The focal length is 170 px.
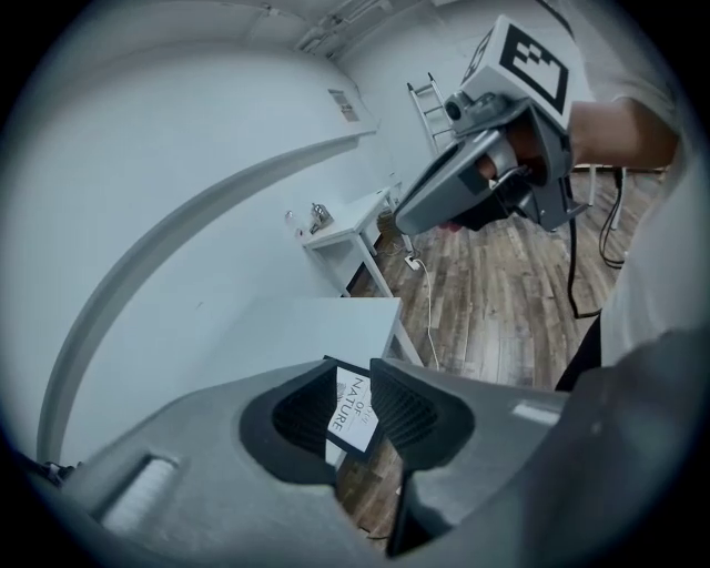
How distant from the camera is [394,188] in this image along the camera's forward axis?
285.2cm

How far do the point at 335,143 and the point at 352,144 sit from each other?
15.33 inches

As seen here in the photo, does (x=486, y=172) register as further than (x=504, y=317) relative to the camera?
No

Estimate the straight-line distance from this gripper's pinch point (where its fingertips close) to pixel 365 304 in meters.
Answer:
0.343

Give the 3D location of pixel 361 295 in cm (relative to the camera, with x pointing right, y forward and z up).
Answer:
(4.7, 166.9, -16.8)

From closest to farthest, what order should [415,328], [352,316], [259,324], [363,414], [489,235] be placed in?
1. [363,414]
2. [352,316]
3. [259,324]
4. [415,328]
5. [489,235]

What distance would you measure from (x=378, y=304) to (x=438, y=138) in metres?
3.295

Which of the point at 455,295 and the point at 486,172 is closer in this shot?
the point at 486,172

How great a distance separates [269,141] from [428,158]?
2713mm

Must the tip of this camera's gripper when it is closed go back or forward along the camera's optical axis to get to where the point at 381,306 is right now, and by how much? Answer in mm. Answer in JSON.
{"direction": "forward", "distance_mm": 308}

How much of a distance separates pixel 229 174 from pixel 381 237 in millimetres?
1994

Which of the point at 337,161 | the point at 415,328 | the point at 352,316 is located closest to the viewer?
the point at 352,316

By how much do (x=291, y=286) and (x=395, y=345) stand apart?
1019 millimetres

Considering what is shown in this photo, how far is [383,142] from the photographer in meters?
2.594

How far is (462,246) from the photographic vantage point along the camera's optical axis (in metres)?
1.468

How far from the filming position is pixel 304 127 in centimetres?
123.4

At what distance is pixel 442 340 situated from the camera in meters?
0.958

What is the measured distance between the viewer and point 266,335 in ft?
1.913

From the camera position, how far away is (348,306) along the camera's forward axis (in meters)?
0.480

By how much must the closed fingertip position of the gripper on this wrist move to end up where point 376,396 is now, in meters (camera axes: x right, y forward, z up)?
(0.005, -0.016, -0.022)

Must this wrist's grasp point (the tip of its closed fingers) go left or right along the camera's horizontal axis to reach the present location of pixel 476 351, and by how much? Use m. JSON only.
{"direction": "right", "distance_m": 0.679}

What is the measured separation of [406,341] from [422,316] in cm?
75.2

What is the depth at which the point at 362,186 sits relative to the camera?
6.824 feet

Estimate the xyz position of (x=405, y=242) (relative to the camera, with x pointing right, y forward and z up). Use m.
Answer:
(0.539, 1.776, 0.404)

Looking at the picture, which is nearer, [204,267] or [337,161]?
[204,267]

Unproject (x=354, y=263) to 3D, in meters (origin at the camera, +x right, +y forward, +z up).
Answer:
(-0.023, 1.902, 0.179)

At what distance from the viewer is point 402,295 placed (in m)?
1.414
